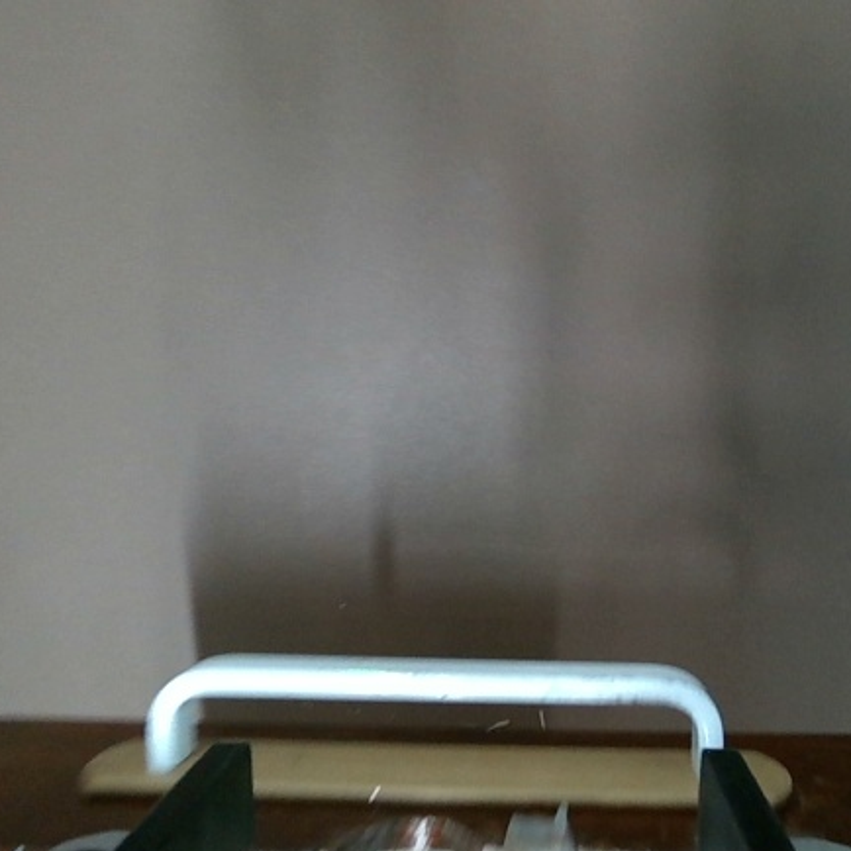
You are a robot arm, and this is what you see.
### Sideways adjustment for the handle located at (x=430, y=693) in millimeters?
Left: 18 mm.

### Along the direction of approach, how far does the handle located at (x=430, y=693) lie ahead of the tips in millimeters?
Approx. 59 mm.

